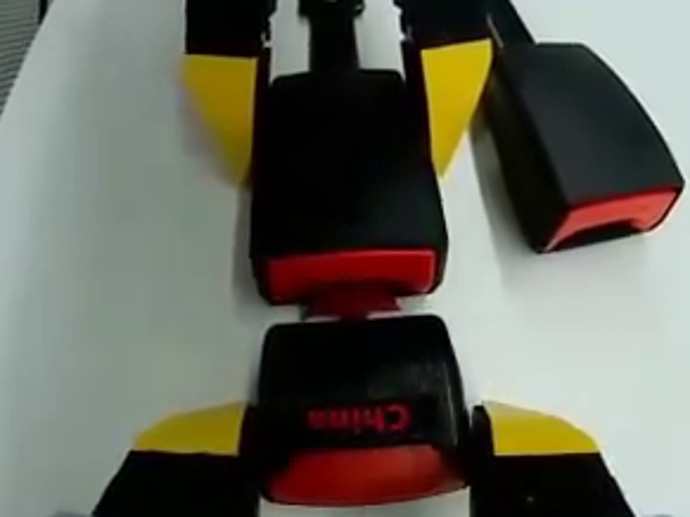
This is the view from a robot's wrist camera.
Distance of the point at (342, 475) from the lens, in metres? about 0.110m
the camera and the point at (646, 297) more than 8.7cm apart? yes
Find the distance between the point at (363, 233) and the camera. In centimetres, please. about 12.8cm
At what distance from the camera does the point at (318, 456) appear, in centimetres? about 11.1cm
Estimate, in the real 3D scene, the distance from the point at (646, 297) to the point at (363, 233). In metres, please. about 0.103m
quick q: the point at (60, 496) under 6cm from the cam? no
